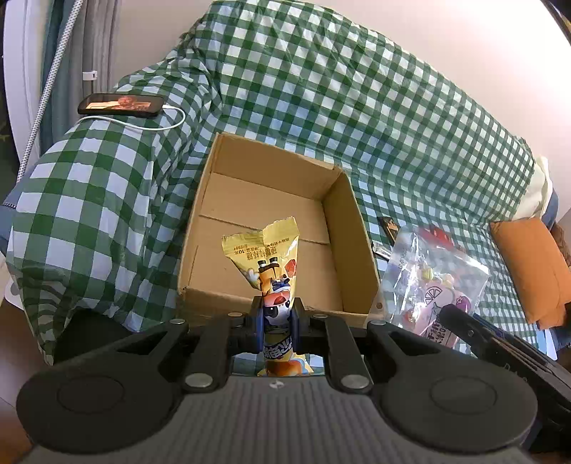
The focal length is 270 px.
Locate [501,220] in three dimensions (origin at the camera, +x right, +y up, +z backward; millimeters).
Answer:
(1058, 86, -929)

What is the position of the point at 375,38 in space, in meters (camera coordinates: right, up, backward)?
(0.286, 0.586, -0.577)

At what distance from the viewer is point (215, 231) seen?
0.46 metres

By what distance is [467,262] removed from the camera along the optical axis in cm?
19.6

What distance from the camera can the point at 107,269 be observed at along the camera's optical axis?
0.28 m

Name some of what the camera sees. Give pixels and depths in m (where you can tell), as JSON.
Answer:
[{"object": "phone", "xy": [121, 105], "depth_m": 0.368}, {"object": "open cardboard box", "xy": [353, 228], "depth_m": 0.477}, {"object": "yellow snack packet", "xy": [271, 256], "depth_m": 0.123}, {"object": "orange cushion", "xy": [531, 267]}]

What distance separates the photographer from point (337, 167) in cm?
55.2

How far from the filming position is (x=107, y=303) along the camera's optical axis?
29.0cm

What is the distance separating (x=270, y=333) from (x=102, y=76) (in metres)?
1.08

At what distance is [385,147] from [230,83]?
51.6cm

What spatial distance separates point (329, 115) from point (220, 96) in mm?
322

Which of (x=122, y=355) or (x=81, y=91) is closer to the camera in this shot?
(x=122, y=355)

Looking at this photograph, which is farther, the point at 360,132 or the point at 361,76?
the point at 360,132

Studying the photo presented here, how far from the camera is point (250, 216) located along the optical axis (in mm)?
511

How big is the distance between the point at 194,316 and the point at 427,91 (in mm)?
883

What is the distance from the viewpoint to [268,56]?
0.61 meters

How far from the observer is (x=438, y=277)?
7.68 inches

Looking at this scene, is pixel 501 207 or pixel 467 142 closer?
pixel 467 142
